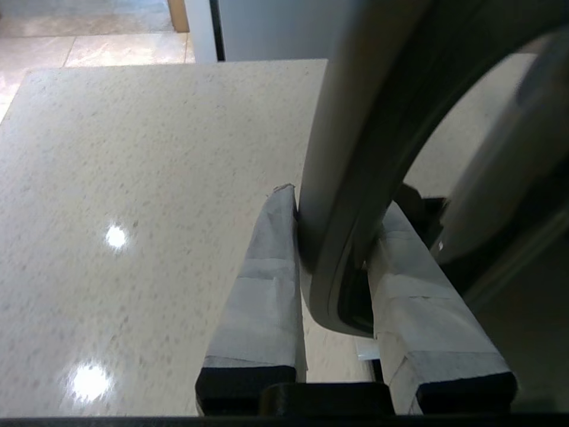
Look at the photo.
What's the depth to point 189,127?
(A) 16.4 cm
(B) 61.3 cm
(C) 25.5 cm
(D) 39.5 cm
D
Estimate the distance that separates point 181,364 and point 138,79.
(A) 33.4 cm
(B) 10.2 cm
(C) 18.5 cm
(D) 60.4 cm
A
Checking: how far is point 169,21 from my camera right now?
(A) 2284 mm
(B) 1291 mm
A
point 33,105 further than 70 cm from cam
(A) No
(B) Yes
A
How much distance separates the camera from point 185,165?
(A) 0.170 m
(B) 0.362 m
B
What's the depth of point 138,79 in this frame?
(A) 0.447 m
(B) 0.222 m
A
